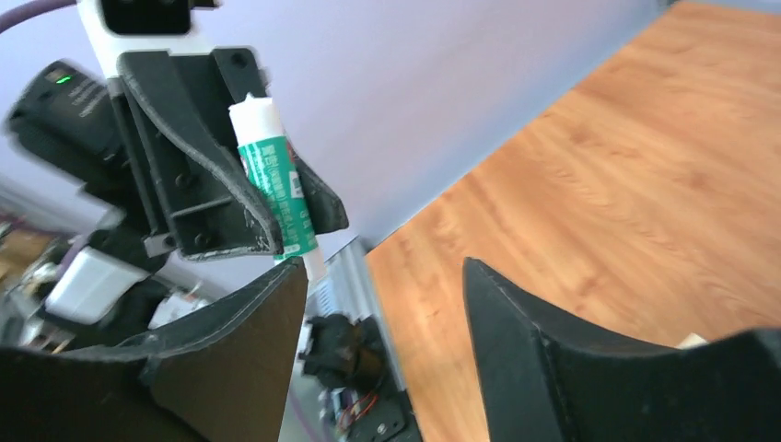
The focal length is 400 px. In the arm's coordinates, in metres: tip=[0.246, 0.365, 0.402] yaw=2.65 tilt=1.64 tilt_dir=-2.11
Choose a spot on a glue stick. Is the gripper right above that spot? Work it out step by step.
Glue stick: at (264, 146)
Going straight down, the gripper lands: below the image
Offset right in the image ≈ -0.017 m
Offset up in the image ≈ 0.035 m
Image right, in the arm's axes = (cos(yaw), sin(yaw)) = (cos(2.65), sin(2.65)) = (-0.882, 0.472)
Image up, in the arm's axes = (-sin(yaw), cos(yaw)) = (-0.472, -0.882)
Move = offset right × image right + offset up × image up = -0.017 × (-0.882, 0.472) + 0.035 × (-0.472, -0.882) = (-0.002, -0.039) m
New position = tip + move = (0.246, 0.365) + (-0.002, -0.039) = (0.244, 0.326) m
Distance to move = √((-0.002)² + (-0.039)²) = 0.039 m
Lined up (within 0.02 m)? 0.039 ≥ 0.02, so no
